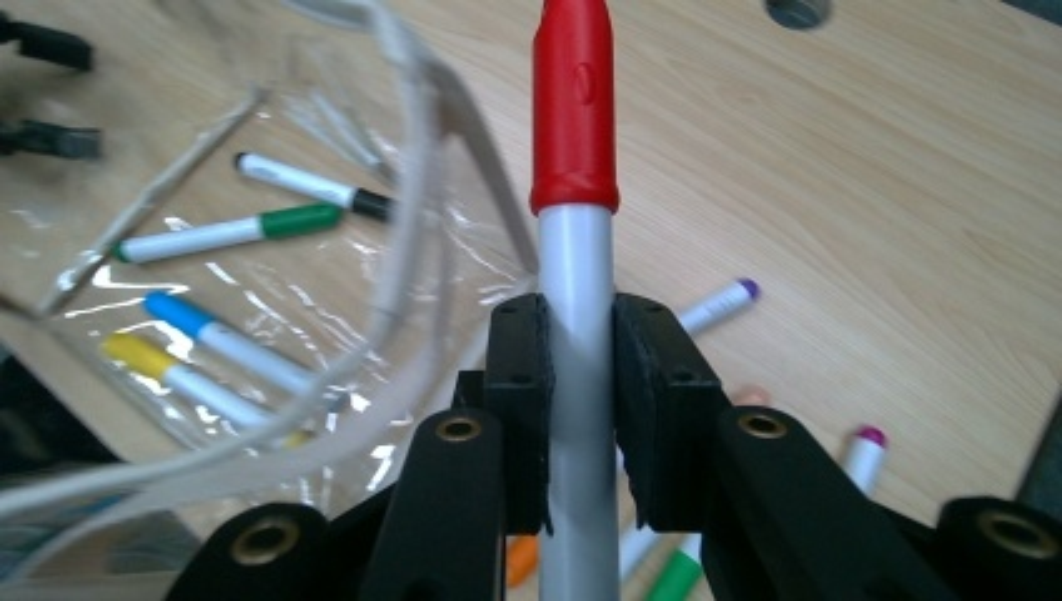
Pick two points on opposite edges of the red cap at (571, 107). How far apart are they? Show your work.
Actual span ≈ 1.7 cm
Opposite edges: (534, 107), (614, 107)
Span in pixels = 614 − 534 = 80 px
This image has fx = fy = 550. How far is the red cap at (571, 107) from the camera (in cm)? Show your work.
Distance from the camera = focal length × actual span / span in pixels = 550 × 1.7 / 80 = 11.7 cm
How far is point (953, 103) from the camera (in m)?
0.368
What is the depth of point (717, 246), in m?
0.336
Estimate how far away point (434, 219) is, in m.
0.346
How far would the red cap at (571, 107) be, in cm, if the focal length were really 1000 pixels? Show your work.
Distance from the camera = focal length × actual span / span in pixels = 1000 × 1.7 / 80 = 21.2 cm
